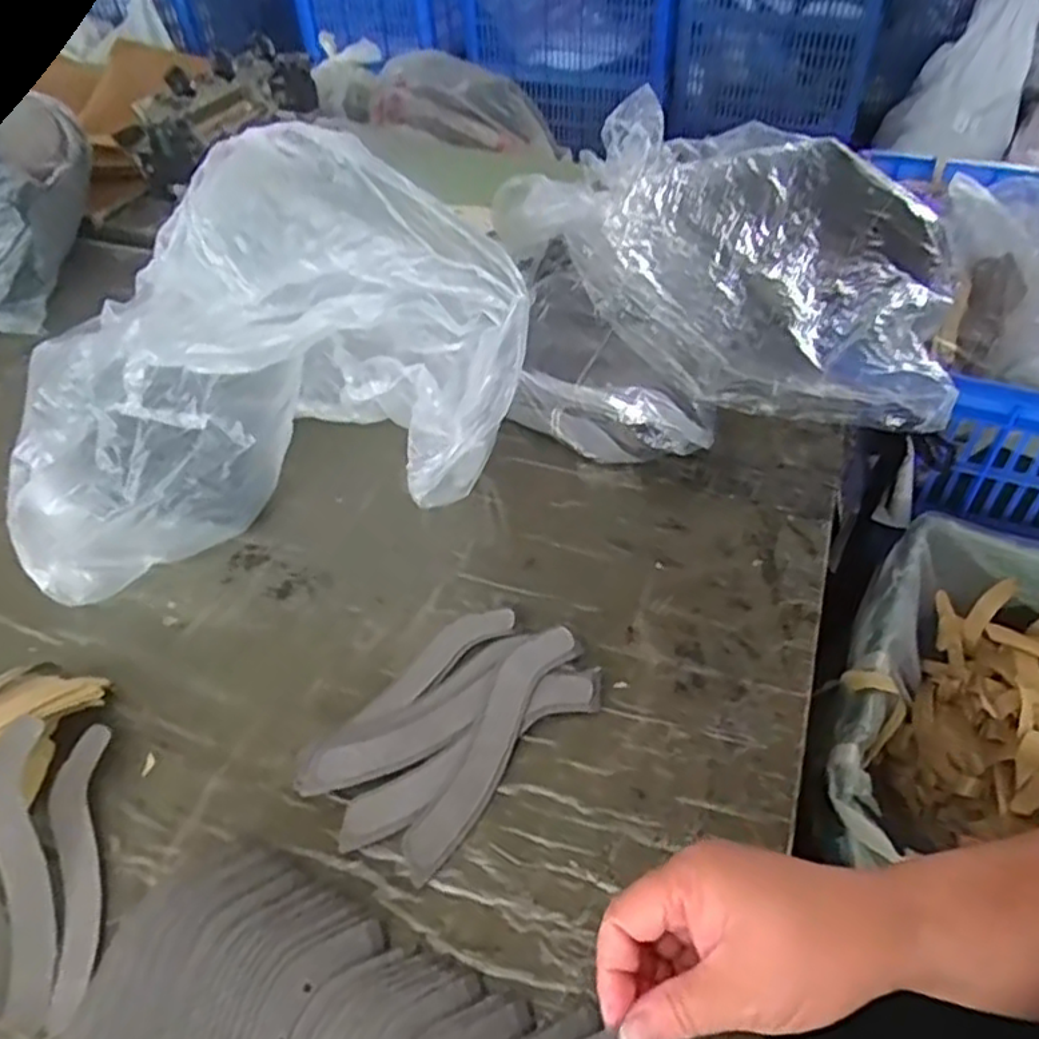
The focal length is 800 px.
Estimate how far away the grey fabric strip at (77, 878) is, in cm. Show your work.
Edges: (81, 736), (66, 1026)
Real size ≈ 14.6 cm
Size in the image = √((81 − 66)² + (1026 − 736)²) = 290 px
Distance from the camera = focal length × real size ÷ size in the image = 800 × 14.6 ÷ 290 = 40.3 cm
